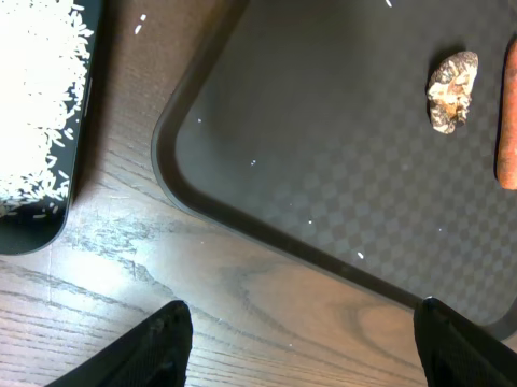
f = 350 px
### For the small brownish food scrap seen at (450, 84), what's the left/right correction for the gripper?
right by 117 millimetres

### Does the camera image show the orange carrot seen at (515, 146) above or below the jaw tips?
above

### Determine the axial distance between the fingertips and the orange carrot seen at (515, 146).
231 millimetres

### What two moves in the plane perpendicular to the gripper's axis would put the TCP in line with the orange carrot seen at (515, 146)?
right by 191 millimetres, down by 27 millimetres

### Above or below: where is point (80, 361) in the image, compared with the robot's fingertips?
below

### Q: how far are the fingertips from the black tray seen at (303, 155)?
187 millimetres

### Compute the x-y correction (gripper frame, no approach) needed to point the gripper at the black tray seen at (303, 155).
left by 1 millimetre, down by 20 millimetres

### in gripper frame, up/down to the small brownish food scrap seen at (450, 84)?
up by 29 millimetres

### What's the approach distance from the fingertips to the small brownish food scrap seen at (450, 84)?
219 millimetres

